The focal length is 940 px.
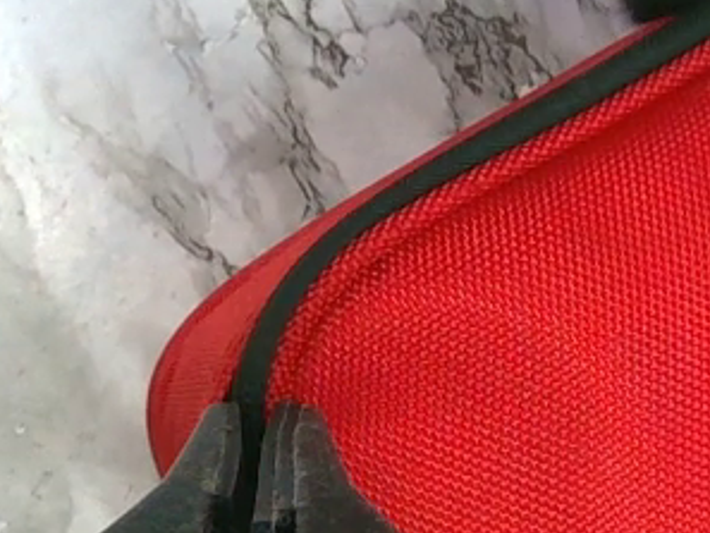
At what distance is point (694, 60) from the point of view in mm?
168

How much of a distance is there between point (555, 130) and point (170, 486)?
3.57 inches

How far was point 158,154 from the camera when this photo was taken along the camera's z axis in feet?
0.77

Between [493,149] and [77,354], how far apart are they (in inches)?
4.64

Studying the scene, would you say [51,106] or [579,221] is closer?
[579,221]

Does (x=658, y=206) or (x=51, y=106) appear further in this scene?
(x=51, y=106)

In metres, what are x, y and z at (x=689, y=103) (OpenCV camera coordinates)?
(0.058, -0.028, 0.168)

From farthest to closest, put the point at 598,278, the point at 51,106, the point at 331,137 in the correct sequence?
the point at 331,137 > the point at 51,106 > the point at 598,278

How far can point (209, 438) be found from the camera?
12.4 centimetres

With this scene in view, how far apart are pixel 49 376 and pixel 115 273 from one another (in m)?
0.03

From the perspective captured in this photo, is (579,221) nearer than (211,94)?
Yes

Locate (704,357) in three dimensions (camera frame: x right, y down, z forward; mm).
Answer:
(60, 16, 164)

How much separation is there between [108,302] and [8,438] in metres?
0.04

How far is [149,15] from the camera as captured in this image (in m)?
0.23

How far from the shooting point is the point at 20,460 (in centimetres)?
21.6

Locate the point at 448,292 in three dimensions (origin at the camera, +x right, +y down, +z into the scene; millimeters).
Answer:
(15, 4, 152)

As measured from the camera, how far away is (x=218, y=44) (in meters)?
0.24

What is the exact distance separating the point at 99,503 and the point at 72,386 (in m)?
0.03

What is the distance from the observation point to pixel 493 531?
0.15 metres

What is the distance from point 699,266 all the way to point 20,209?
0.15m

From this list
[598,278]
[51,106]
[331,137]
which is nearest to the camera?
[598,278]

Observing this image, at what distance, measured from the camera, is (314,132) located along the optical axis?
247 mm

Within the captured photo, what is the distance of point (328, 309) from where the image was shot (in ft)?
0.48
